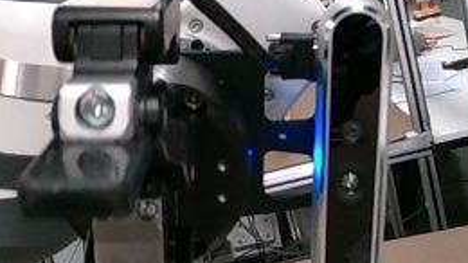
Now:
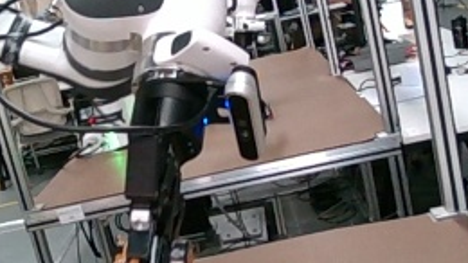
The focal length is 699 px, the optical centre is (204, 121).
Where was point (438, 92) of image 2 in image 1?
out of view
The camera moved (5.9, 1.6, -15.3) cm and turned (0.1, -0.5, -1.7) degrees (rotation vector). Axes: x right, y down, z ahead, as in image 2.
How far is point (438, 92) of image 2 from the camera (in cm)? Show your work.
Match in image 1: out of view, so can't triangulate
Estimated depth: about 139.5 cm
